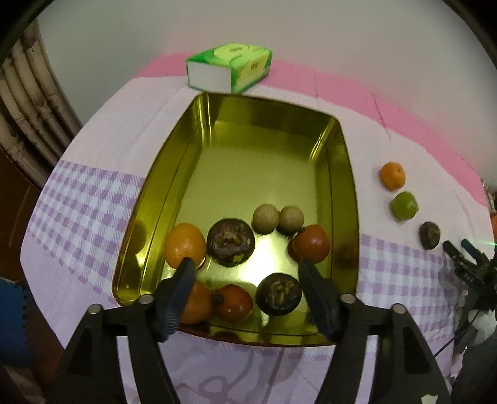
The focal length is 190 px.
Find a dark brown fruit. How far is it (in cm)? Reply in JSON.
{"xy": [230, 239], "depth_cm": 14.8}
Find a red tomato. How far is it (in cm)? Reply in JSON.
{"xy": [233, 303], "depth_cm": 12.9}
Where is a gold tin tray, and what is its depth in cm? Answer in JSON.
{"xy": [235, 153], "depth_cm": 21.7}
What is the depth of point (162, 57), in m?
0.361
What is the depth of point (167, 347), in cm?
13.0
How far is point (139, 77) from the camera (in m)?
0.310
